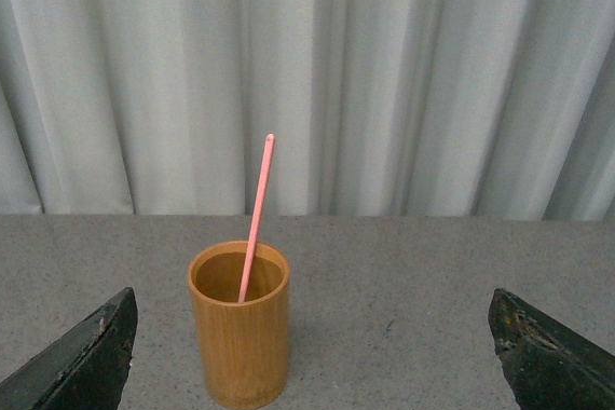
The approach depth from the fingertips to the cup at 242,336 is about 6.2 inches.
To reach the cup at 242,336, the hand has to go left.
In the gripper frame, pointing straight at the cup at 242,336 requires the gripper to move down.
